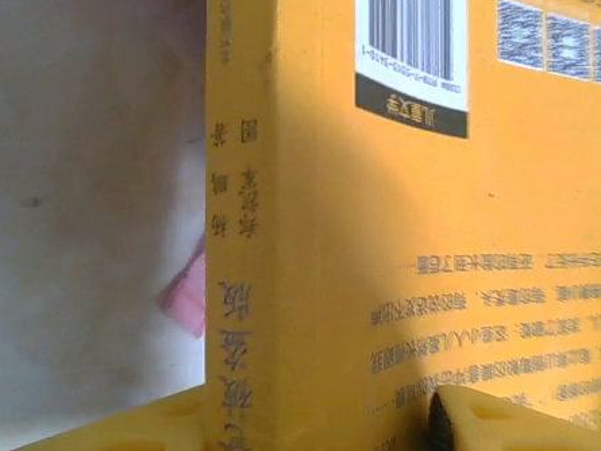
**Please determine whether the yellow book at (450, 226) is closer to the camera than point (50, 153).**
yes

